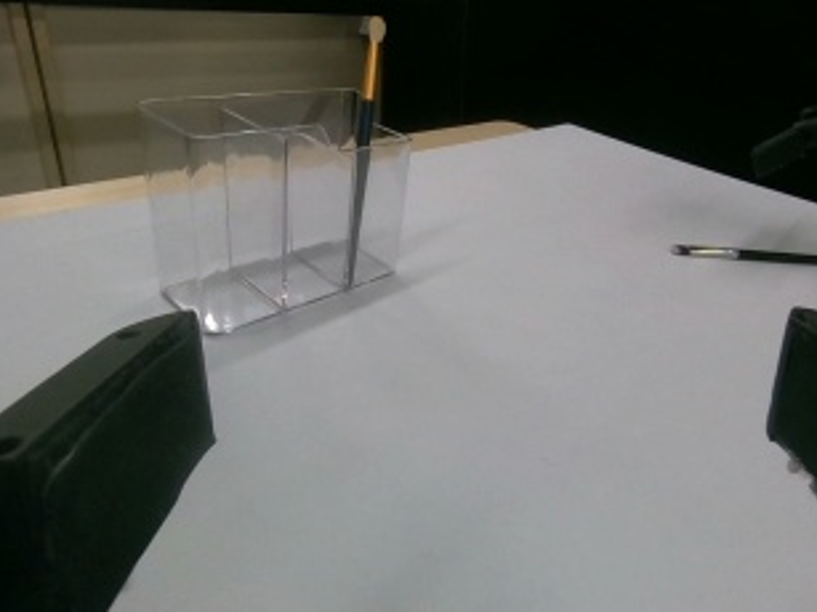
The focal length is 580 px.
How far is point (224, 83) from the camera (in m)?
1.620
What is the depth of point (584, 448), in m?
0.255
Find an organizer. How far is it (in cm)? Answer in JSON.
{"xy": [259, 166], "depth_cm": 26.2}
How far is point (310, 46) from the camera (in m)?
1.772
